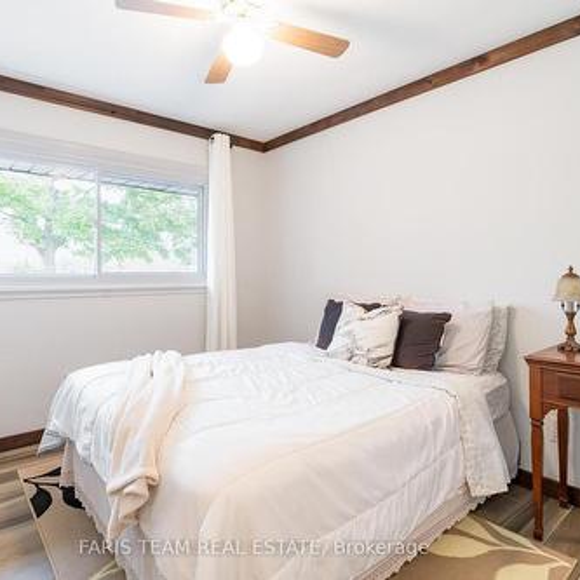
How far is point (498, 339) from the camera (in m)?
2.33
